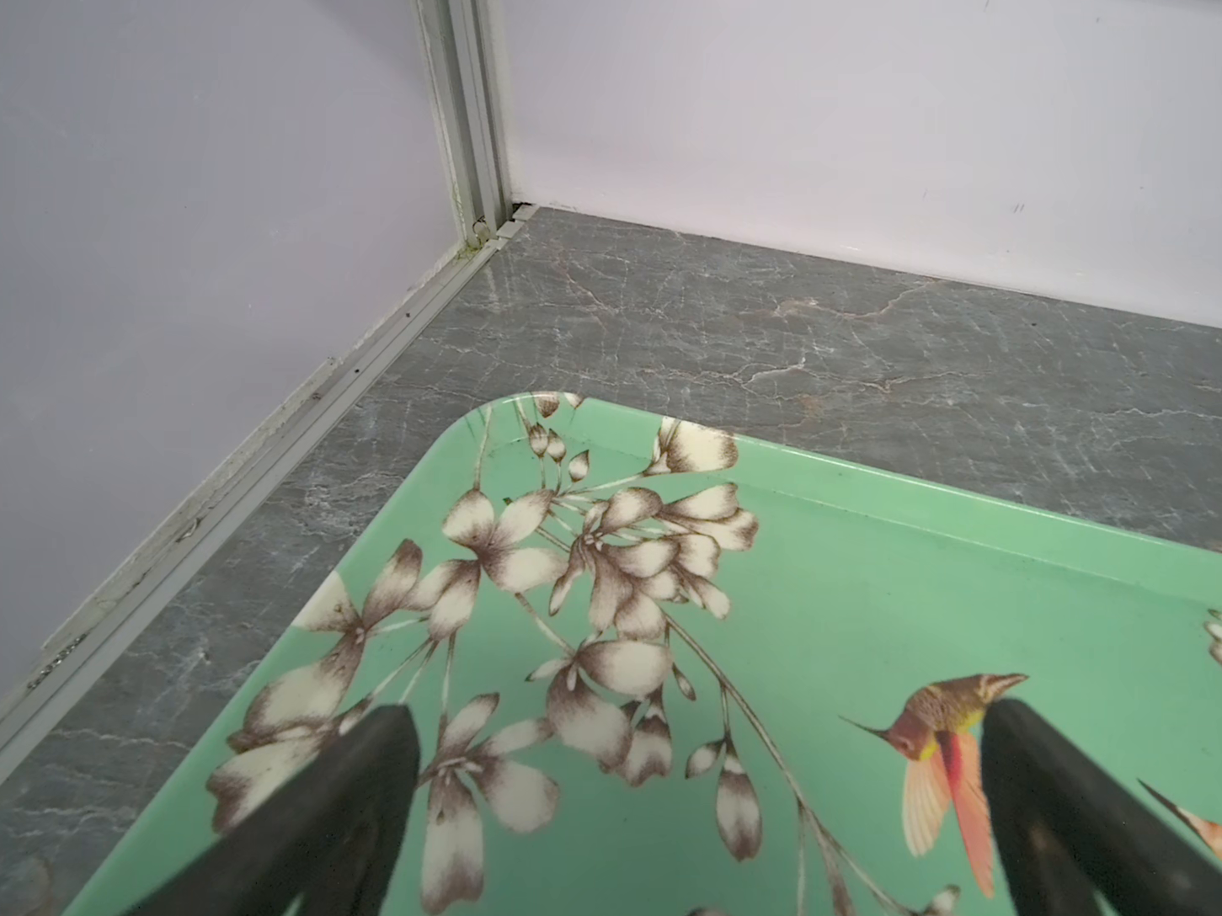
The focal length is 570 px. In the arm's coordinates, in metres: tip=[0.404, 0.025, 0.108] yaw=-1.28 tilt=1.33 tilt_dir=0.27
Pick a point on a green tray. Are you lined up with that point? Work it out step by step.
Green tray: pixel (662, 786)
Spot straight below the gripper: (659, 892)
Gap right in the picture ≈ 0.001 m
Gap up in the picture ≈ 0.024 m
Picture right, in the arm's axes = (cos(yaw), sin(yaw)) = (cos(-1.28), sin(-1.28)) = (0.287, -0.958)
Picture up, in the arm's axes = (-sin(yaw), cos(yaw)) = (0.958, 0.287)
Move = gap right × picture right + gap up × picture up = 0.001 × (0.287, -0.958) + 0.024 × (0.958, 0.287) = (0.023, 0.006) m
Target = tip + move = (0.404, 0.025) + (0.023, 0.006) = (0.427, 0.031) m
Length of the move = √(0.023² + 0.006²) = 0.024 m
Lined up (within 0.02 m)? 0.024 ≥ 0.02, so no
